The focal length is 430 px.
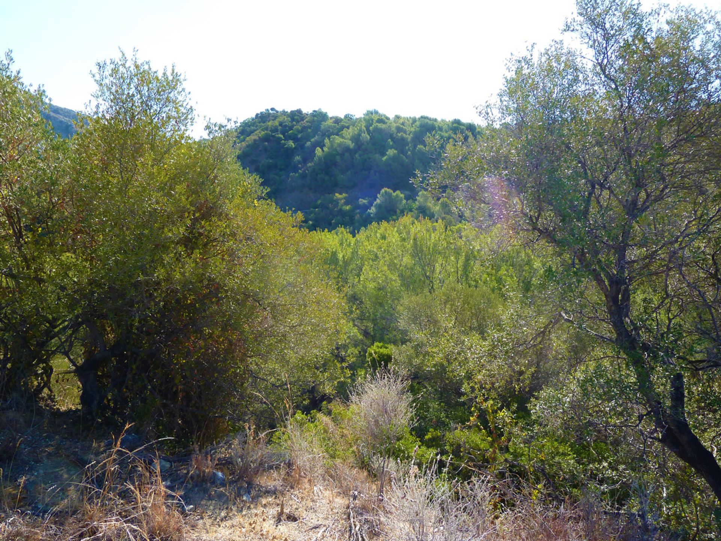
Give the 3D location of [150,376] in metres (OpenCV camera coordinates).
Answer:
(-2.91, 1.47, 6.03)

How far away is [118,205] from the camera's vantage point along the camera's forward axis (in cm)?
504

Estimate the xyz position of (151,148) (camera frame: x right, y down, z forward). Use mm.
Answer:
(-2865, -1671, 5953)

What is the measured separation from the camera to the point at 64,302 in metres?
4.88

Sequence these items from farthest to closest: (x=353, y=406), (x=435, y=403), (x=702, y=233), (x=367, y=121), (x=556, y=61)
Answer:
(x=367, y=121) > (x=435, y=403) > (x=353, y=406) > (x=556, y=61) > (x=702, y=233)

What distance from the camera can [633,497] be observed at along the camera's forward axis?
4.12 metres

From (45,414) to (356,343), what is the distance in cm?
1303

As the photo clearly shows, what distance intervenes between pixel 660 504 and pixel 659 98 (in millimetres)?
4459

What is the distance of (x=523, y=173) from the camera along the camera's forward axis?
17.3ft

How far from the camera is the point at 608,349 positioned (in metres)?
5.16

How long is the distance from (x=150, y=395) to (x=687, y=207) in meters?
7.02

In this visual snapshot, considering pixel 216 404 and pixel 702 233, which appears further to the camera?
pixel 216 404

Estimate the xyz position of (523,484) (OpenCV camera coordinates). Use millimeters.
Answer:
(1848, 2428, 4930)

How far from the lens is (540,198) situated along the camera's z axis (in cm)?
518

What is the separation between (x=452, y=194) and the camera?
642 centimetres

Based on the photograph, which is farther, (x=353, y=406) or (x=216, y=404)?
(x=353, y=406)

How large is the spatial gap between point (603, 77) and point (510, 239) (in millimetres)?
2232

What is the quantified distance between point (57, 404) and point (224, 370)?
2.20m

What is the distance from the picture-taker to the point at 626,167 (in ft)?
15.6

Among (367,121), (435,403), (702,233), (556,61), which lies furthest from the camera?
(367,121)

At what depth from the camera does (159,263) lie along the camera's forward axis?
5.33m

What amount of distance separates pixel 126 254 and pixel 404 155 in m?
40.7

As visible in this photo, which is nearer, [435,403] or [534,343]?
[534,343]
